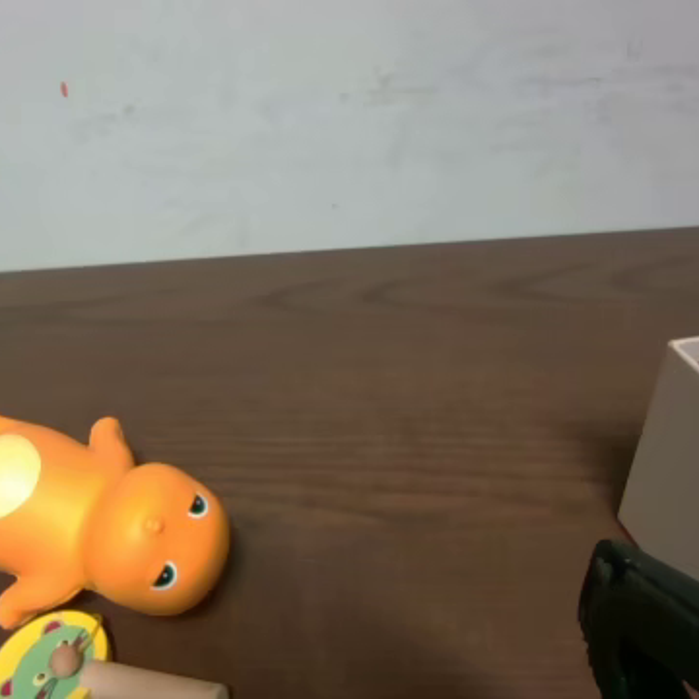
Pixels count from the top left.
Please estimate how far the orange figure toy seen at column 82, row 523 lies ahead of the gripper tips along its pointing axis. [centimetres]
I'd say 13.4 centimetres.
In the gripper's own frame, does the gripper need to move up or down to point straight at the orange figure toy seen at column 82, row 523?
Move the gripper down.
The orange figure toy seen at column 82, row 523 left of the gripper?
yes
